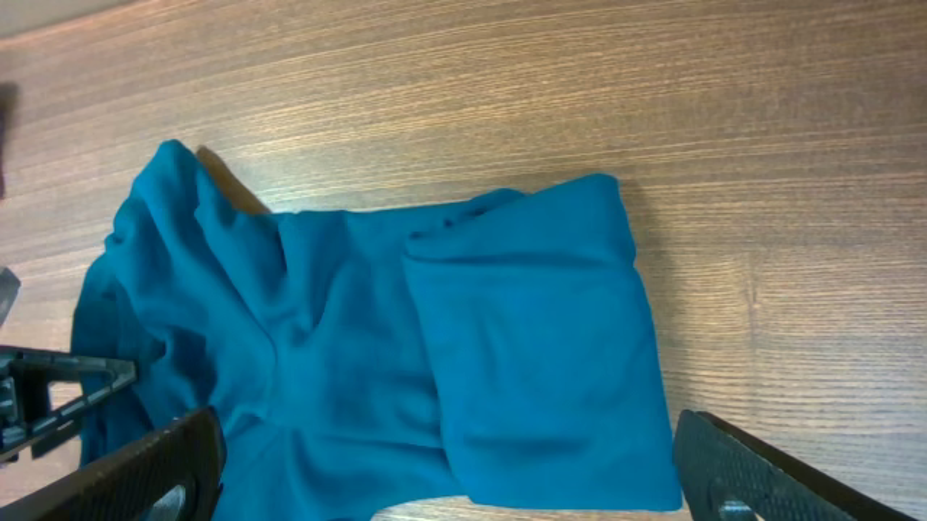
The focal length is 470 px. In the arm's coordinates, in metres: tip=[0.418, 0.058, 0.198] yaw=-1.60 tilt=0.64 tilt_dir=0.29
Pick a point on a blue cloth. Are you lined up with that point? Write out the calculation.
Blue cloth: pixel (413, 345)
Going straight down, the gripper lands at: (533, 375)
Error right in the image ≈ -0.080 m
Error up in the image ≈ 0.017 m
Image right, in the arm's axes = (cos(yaw), sin(yaw)) = (cos(-1.60), sin(-1.60)) = (-0.029, -1.000)
Image up, in the arm's axes = (-sin(yaw), cos(yaw)) = (1.000, -0.029)
Move = error right × image right + error up × image up = -0.080 × (-0.029, -1.000) + 0.017 × (1.000, -0.029) = (0.019, 0.080) m
Target = tip + move = (0.418, 0.058) + (0.019, 0.080) = (0.437, 0.138) m
Length of the move = √(0.019² + 0.080²) = 0.082 m
Lined up (within 0.02 m)? 0.082 ≥ 0.02, so no
